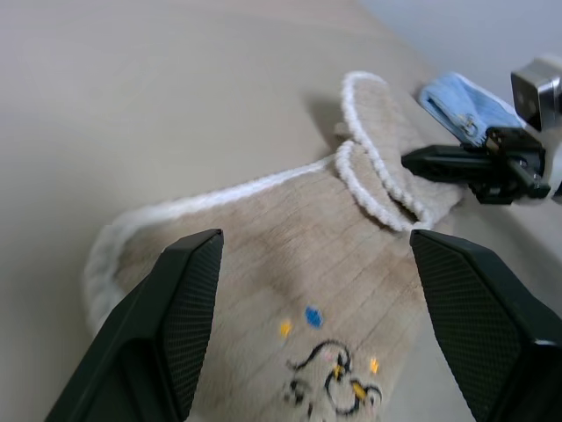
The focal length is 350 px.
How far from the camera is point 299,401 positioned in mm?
138

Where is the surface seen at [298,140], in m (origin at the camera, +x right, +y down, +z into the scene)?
(0.012, -0.051, 0.245)

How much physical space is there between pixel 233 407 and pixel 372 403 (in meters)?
0.067

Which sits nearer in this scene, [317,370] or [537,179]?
[317,370]

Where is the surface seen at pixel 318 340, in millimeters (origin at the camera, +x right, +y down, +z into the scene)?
(17, 59, 159)

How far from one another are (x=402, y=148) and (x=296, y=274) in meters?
0.184

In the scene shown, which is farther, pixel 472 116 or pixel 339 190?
pixel 472 116

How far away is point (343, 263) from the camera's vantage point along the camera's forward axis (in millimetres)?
197

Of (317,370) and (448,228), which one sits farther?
(448,228)

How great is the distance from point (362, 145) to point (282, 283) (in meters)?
0.140

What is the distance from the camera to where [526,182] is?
0.260 meters

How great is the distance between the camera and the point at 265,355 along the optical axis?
0.464 ft

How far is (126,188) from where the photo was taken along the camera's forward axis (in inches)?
6.15

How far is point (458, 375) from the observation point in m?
0.076

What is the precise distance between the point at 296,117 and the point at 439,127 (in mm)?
290

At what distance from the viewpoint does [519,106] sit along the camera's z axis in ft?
0.842

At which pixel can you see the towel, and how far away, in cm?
(290, 256), 17.8 cm

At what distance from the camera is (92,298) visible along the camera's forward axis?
12.1 centimetres
